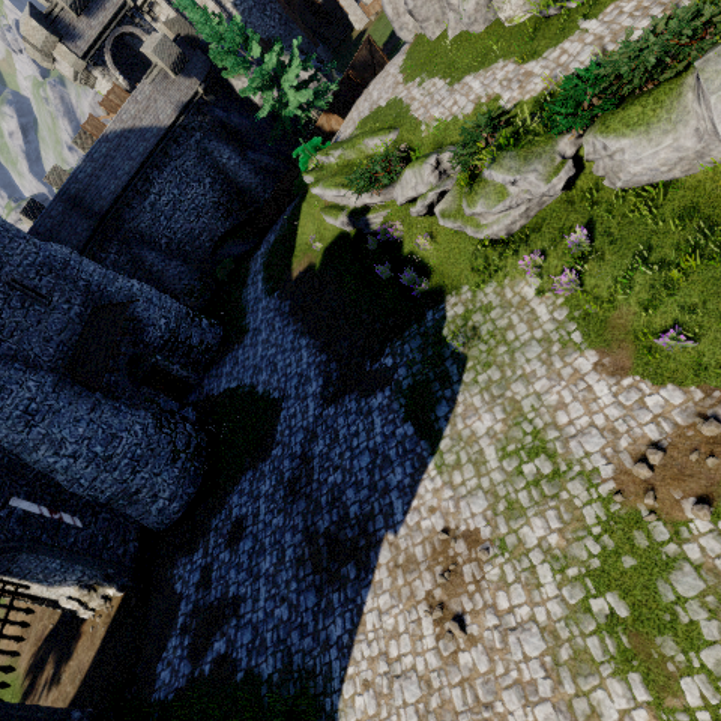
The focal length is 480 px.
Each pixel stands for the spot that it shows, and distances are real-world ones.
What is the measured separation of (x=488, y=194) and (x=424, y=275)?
4.18 metres

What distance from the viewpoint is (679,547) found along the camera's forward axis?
8.47m

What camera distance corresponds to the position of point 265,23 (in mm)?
41524

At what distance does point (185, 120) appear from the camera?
28822 mm

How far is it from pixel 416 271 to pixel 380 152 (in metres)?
5.02

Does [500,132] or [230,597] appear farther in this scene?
[230,597]

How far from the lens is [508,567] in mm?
10084

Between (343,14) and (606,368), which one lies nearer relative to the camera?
(606,368)

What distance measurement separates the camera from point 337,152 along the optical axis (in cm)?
2106

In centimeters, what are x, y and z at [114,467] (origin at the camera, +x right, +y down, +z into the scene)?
(-963, 416, 1845)

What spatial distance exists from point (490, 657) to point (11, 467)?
18.5 meters

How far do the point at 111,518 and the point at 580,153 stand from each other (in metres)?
22.4

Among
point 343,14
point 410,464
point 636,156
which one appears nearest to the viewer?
point 636,156

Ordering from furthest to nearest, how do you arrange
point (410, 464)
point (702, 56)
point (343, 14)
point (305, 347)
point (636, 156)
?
point (343, 14), point (305, 347), point (410, 464), point (636, 156), point (702, 56)

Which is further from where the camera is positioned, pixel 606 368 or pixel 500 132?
pixel 500 132

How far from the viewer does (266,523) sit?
16216 mm

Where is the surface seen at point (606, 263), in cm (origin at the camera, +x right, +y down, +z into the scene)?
(572, -230, 1156)

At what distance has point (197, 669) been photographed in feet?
49.3

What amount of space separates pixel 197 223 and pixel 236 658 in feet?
84.2

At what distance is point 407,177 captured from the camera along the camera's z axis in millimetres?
16207

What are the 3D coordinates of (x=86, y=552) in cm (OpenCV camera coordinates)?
(-1117, 774, 1930)

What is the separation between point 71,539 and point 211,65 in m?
28.7

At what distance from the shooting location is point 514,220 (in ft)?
44.2
